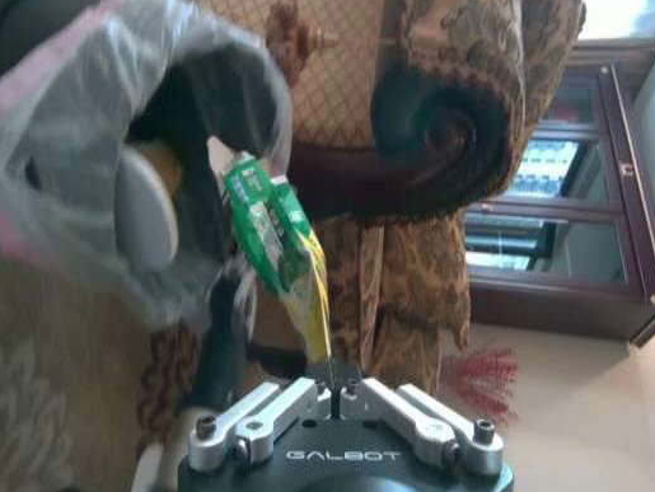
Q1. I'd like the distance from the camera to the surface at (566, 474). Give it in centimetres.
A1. Depth: 233.6 centimetres.

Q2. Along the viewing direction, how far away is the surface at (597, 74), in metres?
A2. The camera is 2.940 metres from the surface at (597, 74).

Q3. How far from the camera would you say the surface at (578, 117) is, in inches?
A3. About 113.3 inches from the camera.

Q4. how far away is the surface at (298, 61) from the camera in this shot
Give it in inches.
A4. Looks like 21.3 inches.

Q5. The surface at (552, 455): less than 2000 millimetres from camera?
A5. no

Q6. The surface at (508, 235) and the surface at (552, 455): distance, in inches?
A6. They're about 38.3 inches apart.

